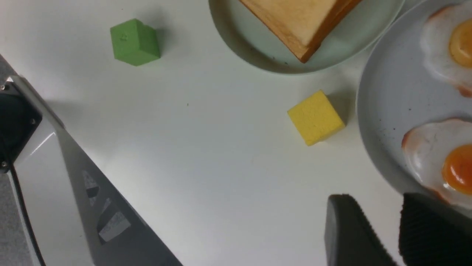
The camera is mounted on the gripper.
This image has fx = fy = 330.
**Question:** Counting the orange-yolked white fried egg at x=436, y=143 and the green cube at x=133, y=35, how many lie further left in the image than the green cube at x=133, y=35: none or one?
**Answer:** None

**Question:** A tool is carried from the orange-yolked white fried egg at x=436, y=143 straight over to the green cube at x=133, y=35. Does it head right or left in the picture?
**Answer:** Left

**Question:** If the items were listed from top to bottom as they appear in the image, would the orange-yolked white fried egg at x=436, y=143 come after the green cube at x=133, y=35?
**Answer:** Yes

